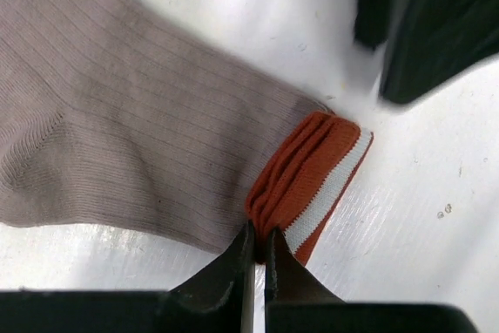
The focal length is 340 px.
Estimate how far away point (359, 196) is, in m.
0.16
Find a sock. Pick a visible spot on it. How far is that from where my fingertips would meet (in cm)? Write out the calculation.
Where the fingertips would meet: pixel (263, 233), depth ≈ 14.9 cm
Sock: pixel (131, 130), depth ≈ 13.7 cm
Forward = object depth - fingertip depth = 13.7 - 14.9 = -1.2 cm
Right of the fingertips ≈ -5.3 cm
Down from the fingertips ≈ -4.3 cm
Straight-line distance = √(forward² + right² + down²) = √((-1.2)² + (-5.3)² + (-4.3)²) = 6.9 cm
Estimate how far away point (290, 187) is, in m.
0.14
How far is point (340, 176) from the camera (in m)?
0.14
